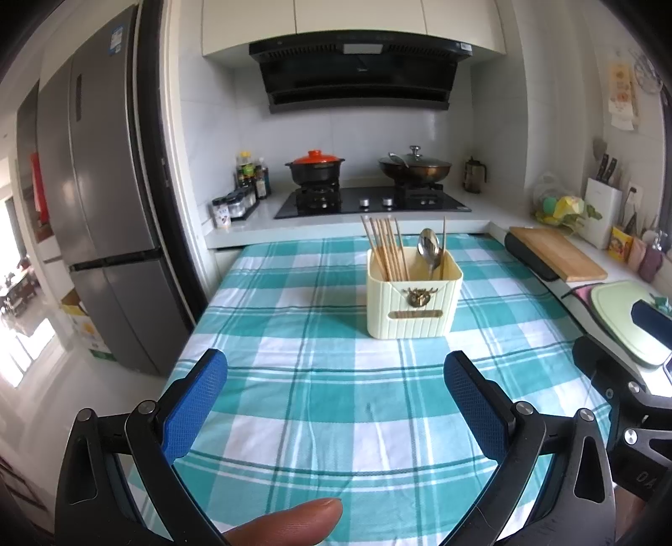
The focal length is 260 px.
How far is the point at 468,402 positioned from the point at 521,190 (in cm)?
114.2

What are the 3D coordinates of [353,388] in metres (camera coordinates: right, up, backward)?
(0.031, -0.172, -0.378)

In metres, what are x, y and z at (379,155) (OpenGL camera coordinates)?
(0.238, 0.645, -1.240)

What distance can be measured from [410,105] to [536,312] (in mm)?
1090

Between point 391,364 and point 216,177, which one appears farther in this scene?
point 216,177

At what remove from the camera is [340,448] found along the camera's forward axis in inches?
11.49

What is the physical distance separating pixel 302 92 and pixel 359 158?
1.506ft

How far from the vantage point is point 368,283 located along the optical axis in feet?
1.393

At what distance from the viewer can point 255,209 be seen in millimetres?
1069

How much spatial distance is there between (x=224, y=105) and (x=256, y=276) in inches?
34.99

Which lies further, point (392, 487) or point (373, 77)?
point (373, 77)

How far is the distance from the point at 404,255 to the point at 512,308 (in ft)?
0.965

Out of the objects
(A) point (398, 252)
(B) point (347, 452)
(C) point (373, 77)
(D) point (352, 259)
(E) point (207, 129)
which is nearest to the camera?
(B) point (347, 452)

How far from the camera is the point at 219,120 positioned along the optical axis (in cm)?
90.9

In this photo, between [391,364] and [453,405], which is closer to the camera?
[453,405]

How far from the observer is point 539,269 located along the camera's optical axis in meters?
0.543

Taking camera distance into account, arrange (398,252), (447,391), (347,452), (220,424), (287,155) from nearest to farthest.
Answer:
1. (347,452)
2. (220,424)
3. (447,391)
4. (398,252)
5. (287,155)

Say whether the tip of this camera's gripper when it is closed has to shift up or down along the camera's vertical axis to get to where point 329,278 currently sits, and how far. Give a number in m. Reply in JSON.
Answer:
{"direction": "up", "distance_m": 0.034}

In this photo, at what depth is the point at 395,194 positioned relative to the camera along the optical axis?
3.666 feet

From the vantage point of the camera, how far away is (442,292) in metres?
0.400

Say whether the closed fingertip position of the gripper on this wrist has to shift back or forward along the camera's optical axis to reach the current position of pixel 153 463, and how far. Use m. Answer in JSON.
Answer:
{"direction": "back", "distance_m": 0.088}

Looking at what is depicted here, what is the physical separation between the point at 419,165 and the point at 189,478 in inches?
43.79

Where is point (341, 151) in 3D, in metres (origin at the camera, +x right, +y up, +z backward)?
(0.037, 0.658, -1.234)

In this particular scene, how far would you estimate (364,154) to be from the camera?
1243 millimetres

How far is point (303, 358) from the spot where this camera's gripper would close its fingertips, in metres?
0.331

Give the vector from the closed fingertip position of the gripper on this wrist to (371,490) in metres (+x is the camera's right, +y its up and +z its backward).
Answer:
(0.046, -0.223, -0.103)

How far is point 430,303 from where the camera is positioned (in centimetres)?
41.3
